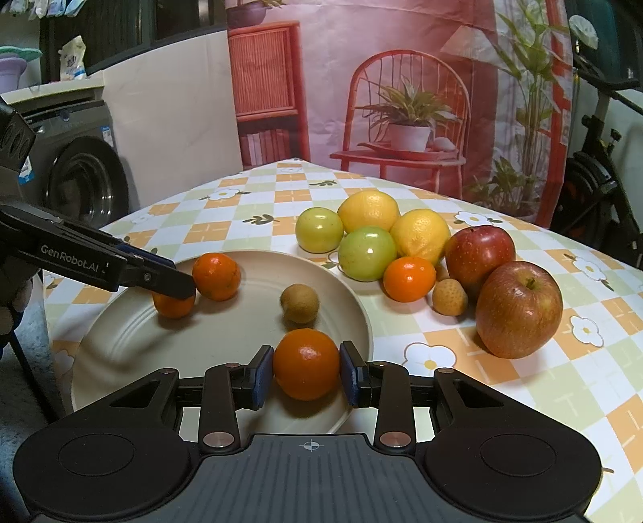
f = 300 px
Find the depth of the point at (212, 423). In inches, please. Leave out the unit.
2.5
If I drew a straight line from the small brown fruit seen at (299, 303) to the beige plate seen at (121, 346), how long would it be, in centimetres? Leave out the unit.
13.8
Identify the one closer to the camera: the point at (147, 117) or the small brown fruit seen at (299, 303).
small brown fruit seen at (299, 303)
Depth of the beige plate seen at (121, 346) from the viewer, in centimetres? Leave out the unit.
18.9
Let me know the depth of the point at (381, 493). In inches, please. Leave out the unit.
1.6
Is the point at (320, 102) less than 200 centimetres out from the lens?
yes
